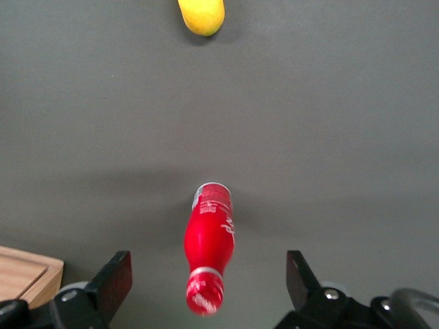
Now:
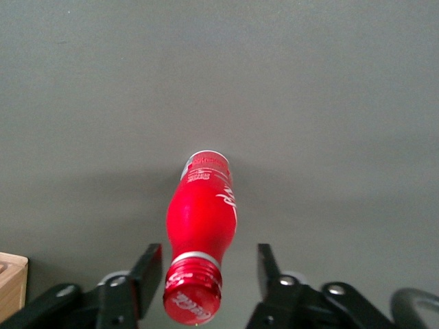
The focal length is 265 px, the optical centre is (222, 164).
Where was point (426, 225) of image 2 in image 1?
[390, 247]
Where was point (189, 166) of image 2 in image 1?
[199, 197]
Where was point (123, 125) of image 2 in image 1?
[148, 160]
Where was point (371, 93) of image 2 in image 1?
[345, 142]
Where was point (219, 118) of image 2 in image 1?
[224, 157]
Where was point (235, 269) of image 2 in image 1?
[232, 278]
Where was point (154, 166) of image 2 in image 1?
[170, 193]
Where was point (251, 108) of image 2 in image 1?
[249, 151]
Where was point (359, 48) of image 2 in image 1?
[336, 108]
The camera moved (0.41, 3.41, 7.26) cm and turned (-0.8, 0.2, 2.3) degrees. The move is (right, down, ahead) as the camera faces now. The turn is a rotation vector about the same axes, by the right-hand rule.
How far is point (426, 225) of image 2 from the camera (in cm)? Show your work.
Same point in image 1: (390, 247)
Lens distortion: small
Without the rotation = (390, 247) rotated by (0.8, -0.2, -2.3) degrees = (391, 236)
Parallax in x = 391 - 426 = -35 px
Pixels from centre = 391 - 222 = 169 px
Depth = (focal length * move right - pixels from centre * move ahead) / parallax = (265 * 0.41 - 169 * 7.26) / (-35) = (108.65 - 1226.94) / (-35) = -1118.29 / (-35) = 32.0 cm
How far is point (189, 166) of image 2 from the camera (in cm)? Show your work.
Same point in image 1: (199, 197)
Lens distortion: small
Without the rotation = (199, 197) rotated by (0.8, -0.2, -2.3) degrees = (199, 194)
Parallax in y = 194 - 166 = 28 px
Pixels from centre = 194 - 164 = 30 px
Depth = (focal length * move down - pixels from centre * move ahead) / parallax = (265 * 3.41 - 30 * 7.26) / 28 = (903.65 - 217.8) / 28 = 685.85 / 28 = 24.5 cm
